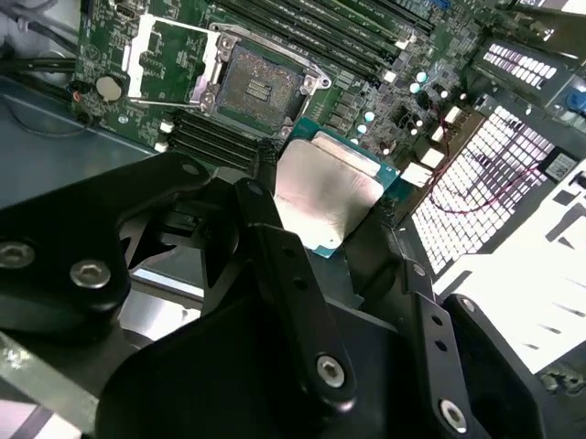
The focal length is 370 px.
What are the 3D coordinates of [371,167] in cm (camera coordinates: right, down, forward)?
(3.2, -2.0, 14.6)

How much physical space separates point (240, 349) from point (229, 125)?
27.4 centimetres

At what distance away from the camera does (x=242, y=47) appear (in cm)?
27.7

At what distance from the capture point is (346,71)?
0.288 metres

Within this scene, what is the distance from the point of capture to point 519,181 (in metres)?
0.213

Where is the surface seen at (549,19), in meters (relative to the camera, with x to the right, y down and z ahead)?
(0.148, -0.113, 0.205)

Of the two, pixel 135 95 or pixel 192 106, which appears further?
pixel 192 106

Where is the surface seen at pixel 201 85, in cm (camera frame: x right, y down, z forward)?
(-7.2, -10.6, 29.0)

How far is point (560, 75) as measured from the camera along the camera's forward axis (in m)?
0.189

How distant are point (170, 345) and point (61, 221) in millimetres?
34

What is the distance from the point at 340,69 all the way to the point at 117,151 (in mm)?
198

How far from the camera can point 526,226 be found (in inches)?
7.56

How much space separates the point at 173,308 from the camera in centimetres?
40.5

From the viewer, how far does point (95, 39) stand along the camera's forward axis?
28.0 cm

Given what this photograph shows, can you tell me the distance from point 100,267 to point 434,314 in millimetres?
79

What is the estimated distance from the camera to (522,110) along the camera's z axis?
23.7cm

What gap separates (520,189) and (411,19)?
0.146 metres

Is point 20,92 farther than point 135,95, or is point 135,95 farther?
point 20,92

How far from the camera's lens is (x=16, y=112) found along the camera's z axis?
0.951 feet

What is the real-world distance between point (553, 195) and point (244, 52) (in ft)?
0.745

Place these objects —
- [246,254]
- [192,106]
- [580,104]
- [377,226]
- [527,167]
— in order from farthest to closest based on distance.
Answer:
1. [192,106]
2. [527,167]
3. [580,104]
4. [377,226]
5. [246,254]

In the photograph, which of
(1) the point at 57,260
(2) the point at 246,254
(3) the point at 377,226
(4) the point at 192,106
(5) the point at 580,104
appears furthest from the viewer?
(4) the point at 192,106

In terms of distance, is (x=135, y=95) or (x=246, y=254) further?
(x=135, y=95)
